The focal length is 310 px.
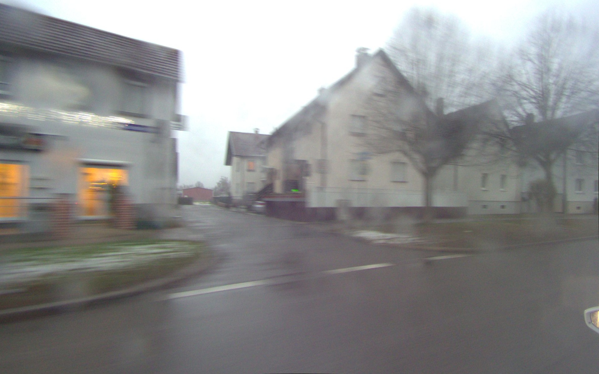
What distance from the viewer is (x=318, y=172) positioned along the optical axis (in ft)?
50.0

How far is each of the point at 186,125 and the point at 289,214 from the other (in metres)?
6.99

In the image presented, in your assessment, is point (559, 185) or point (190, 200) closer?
point (559, 185)

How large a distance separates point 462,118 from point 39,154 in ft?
52.7

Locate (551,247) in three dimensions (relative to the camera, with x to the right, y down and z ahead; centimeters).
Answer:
(718, 162, 883)

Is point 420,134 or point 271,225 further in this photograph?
point 420,134

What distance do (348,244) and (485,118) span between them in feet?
21.4

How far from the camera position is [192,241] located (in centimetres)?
789

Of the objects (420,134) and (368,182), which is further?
(368,182)

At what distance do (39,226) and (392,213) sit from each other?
15782 millimetres

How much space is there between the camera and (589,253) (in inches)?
313

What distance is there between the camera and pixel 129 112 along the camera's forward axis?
13.1m

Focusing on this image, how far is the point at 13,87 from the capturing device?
36.2ft

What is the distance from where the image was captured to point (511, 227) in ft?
38.8

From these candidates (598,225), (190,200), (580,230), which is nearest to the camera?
(580,230)

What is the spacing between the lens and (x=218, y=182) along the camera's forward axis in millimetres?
55320

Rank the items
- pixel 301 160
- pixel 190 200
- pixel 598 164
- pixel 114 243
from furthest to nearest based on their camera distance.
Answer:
pixel 190 200
pixel 598 164
pixel 301 160
pixel 114 243

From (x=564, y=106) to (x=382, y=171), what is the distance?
11103mm

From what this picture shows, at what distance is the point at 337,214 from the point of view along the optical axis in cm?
1589

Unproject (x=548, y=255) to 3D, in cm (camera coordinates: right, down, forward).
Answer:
(612, 157, 762)

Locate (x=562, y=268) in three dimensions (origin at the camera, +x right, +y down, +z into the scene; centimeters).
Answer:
(533, 155, 628)

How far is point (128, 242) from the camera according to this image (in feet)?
23.1

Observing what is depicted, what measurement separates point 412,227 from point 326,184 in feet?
17.6
